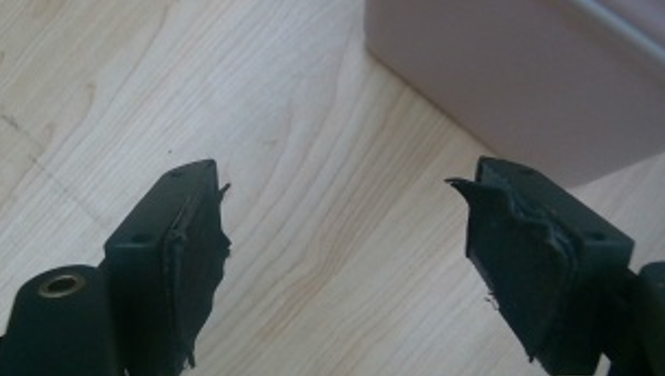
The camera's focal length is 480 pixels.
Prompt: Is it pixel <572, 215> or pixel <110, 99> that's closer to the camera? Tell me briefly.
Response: Of pixel <572, 215> and pixel <110, 99>, the one in front from the camera's view is pixel <572, 215>.

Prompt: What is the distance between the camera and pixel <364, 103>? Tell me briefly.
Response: In camera coordinates, pixel <364, 103> has a depth of 0.271 meters.

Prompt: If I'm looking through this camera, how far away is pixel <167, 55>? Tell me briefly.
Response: From where the picture was taken, pixel <167, 55> is about 0.278 meters away.

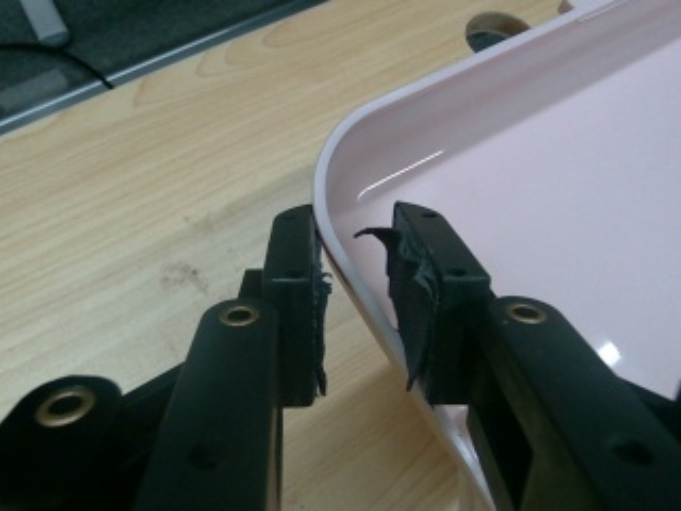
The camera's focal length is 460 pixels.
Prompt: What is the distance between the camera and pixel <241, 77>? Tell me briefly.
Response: In camera coordinates, pixel <241, 77> has a depth of 0.278 meters.

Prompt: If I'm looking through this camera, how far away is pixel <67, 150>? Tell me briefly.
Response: From where the picture was taken, pixel <67, 150> is about 0.247 meters away.

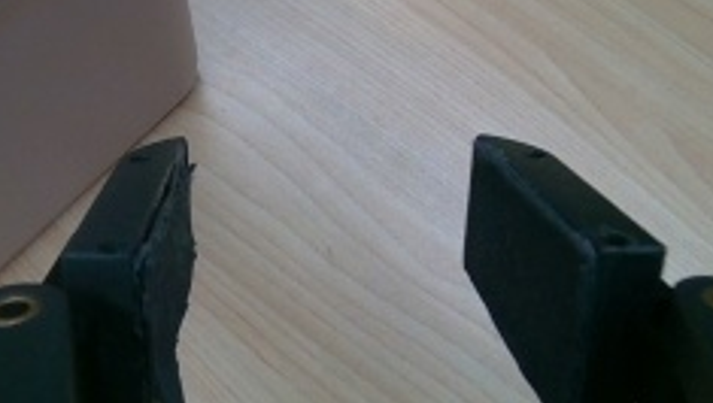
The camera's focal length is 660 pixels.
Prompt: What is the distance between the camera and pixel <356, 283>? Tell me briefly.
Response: In camera coordinates, pixel <356, 283> has a depth of 0.260 meters.

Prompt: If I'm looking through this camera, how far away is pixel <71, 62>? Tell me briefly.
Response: From where the picture was taken, pixel <71, 62> is about 0.189 meters away.

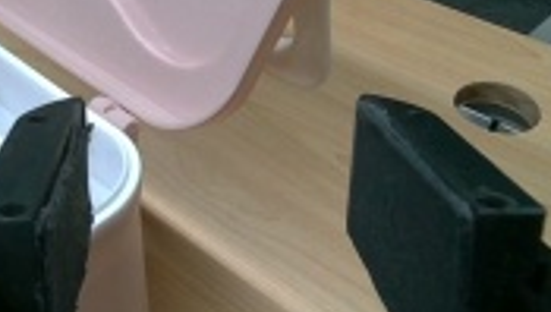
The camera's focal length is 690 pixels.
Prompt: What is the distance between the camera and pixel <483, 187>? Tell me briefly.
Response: In camera coordinates, pixel <483, 187> has a depth of 0.081 meters.

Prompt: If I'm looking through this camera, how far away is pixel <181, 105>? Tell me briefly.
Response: From where the picture was taken, pixel <181, 105> is about 0.249 meters away.

